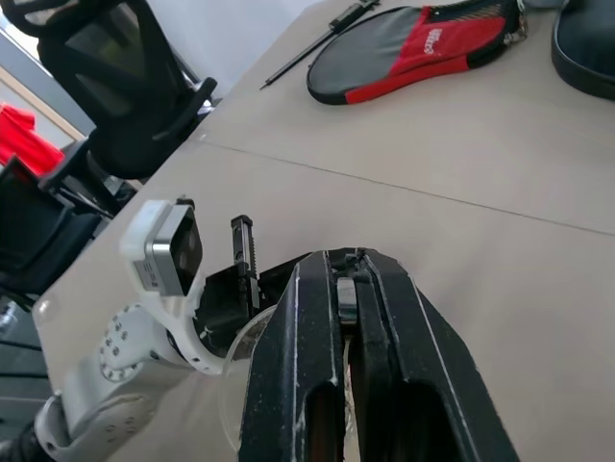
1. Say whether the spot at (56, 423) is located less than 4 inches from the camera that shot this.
No
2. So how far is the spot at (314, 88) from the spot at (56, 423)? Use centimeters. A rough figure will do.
They're about 45 centimeters apart.
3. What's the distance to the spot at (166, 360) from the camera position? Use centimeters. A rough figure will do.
The camera is 24 centimeters from the spot at (166, 360).
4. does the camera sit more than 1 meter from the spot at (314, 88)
No
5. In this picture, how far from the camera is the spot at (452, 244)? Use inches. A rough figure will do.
It's roughly 11 inches from the lens.
